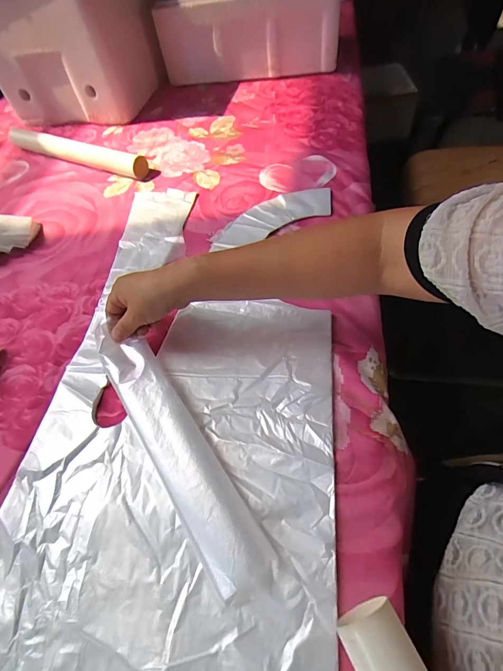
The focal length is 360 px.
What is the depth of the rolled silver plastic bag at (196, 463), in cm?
34.4
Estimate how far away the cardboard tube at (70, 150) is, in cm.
70.0
